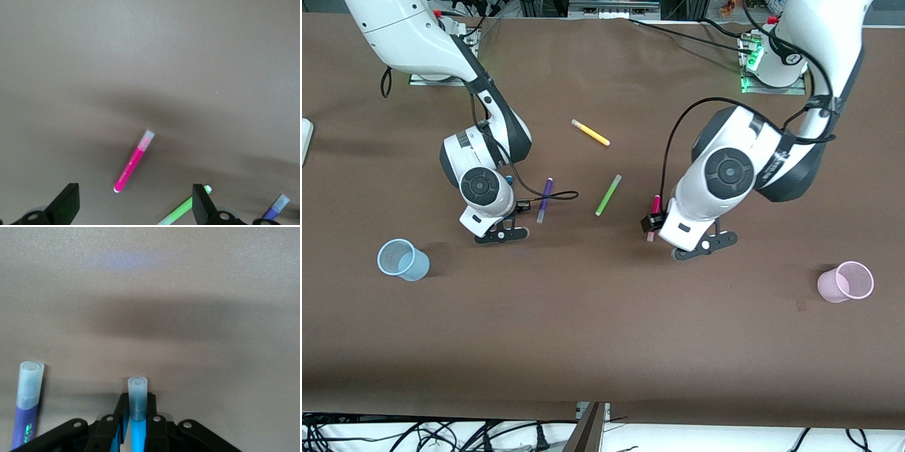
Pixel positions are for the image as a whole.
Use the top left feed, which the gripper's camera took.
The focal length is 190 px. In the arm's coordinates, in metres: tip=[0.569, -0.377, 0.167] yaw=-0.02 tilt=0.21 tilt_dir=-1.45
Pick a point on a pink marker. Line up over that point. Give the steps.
Pink marker: at (133, 161)
Where the gripper would land: (139, 122)
Gap right in the image ~ -0.013 m
Gap up in the image ~ -0.068 m
Image right, in the arm's axes = (cos(yaw), sin(yaw)) = (cos(-0.02), sin(-0.02)) = (1.000, -0.020)
Image up, in the arm's axes = (-sin(yaw), cos(yaw)) = (0.020, 1.000)
Move = gap right * image right + gap up * image up = -0.013 * (1.000, -0.020) + (-0.068) * (0.020, 1.000) = (-0.014, -0.068) m
Goal = tip + move = (0.569, -0.377) + (-0.014, -0.068) = (0.555, -0.445) m
Length of the move = sqrt((-0.014)**2 + (-0.068)**2) = 0.069 m
Lined up before the move (within 0.02 m)? 0.069 >= 0.02, so no
